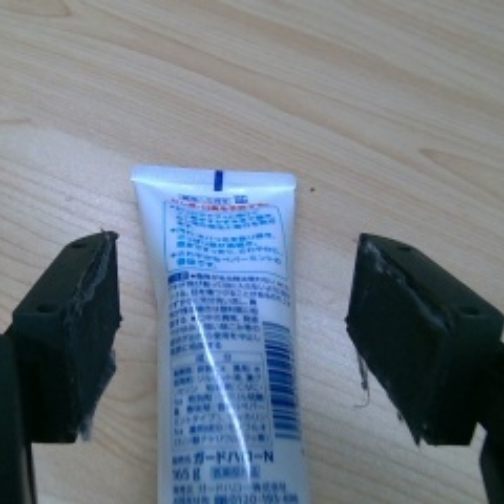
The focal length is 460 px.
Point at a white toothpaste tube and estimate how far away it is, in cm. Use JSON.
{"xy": [219, 215], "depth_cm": 15.5}
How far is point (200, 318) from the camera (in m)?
0.129
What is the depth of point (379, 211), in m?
0.179
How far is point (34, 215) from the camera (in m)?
0.175
